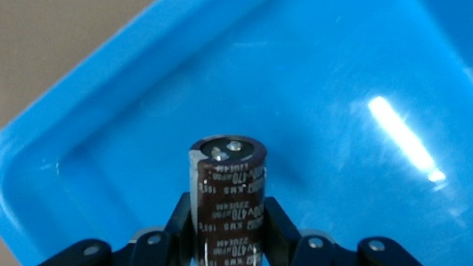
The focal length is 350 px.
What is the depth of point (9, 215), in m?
0.174
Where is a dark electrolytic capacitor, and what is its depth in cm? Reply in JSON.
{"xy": [226, 163], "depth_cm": 12.4}
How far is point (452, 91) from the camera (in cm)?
16.9
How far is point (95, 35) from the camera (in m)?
0.189
